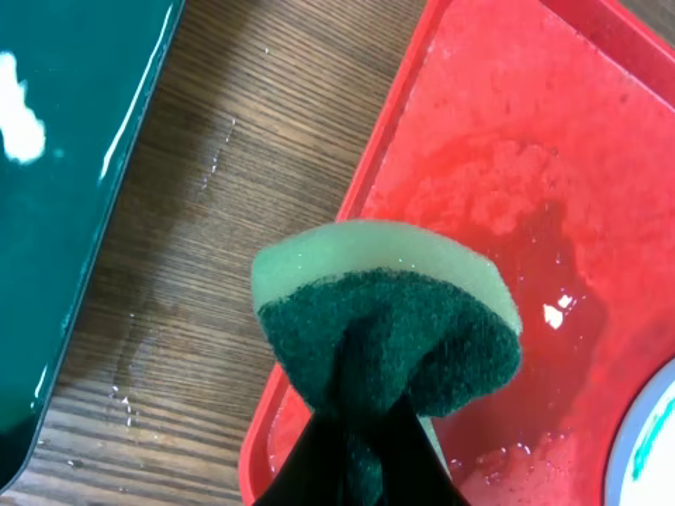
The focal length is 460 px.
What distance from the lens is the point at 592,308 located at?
25.4 cm

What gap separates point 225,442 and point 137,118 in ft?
0.47

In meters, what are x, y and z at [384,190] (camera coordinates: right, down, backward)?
(0.022, -0.029, -0.210)

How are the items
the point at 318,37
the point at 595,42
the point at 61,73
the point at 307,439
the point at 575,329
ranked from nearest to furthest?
the point at 307,439 → the point at 61,73 → the point at 318,37 → the point at 595,42 → the point at 575,329

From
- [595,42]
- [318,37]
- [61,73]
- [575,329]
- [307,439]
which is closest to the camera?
[307,439]

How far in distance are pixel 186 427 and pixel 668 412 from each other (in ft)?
0.95

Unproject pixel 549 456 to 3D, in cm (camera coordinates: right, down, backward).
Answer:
(12.6, 12.0, -26.1)

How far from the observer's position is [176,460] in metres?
0.20

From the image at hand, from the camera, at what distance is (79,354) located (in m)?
0.19

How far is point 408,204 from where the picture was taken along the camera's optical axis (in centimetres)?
21.4

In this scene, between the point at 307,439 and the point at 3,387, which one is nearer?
the point at 307,439

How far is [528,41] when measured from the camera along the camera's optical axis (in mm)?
219

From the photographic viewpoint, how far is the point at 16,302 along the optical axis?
17.7 centimetres

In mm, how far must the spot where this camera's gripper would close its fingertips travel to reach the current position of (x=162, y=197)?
133

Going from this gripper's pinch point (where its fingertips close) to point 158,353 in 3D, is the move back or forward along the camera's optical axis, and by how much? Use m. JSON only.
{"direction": "forward", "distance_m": 0.101}

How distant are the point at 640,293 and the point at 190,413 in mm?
258

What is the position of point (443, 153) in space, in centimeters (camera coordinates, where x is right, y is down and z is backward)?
(5.1, -4.7, -21.6)

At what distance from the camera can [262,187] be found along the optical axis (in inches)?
7.79

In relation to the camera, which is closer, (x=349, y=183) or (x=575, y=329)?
(x=349, y=183)

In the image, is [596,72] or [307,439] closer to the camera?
[307,439]

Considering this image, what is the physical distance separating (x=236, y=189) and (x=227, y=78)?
1.77 inches

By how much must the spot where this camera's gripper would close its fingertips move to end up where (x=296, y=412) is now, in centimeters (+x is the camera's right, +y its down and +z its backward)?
(-2.4, 4.0, -11.9)

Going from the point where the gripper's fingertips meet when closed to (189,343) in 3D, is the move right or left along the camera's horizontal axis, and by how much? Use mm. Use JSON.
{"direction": "left", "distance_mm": 68}

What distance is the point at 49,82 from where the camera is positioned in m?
0.17

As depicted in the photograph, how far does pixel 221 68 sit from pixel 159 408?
0.475 ft

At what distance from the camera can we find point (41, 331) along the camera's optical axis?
0.18 m
